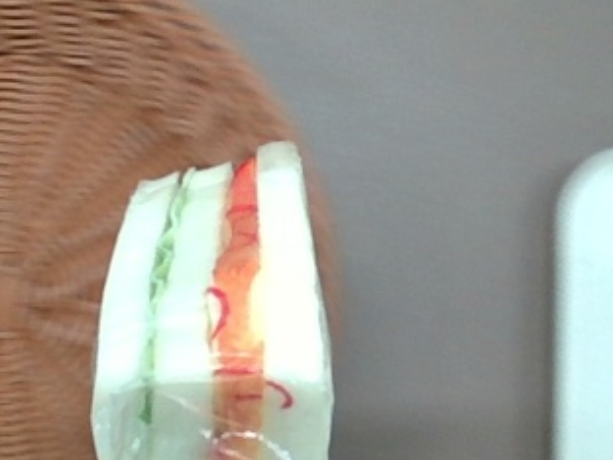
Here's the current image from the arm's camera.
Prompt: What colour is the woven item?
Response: The woven item is brown.

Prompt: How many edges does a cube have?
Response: Twelve edges

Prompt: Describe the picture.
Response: A sandwich in clear wrapping is seen close up over a round brown woven basket or mat on a grey surface, with part of a white object at the right edge.

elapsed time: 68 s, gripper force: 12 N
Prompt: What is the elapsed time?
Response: The elapsed time is 68 s.

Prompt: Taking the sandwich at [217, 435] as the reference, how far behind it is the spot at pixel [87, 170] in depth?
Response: Depth difference is 20.0 cm.

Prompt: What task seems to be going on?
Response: The robot or gripper seems to be picking up or placing a wrapped item at a woven tray.

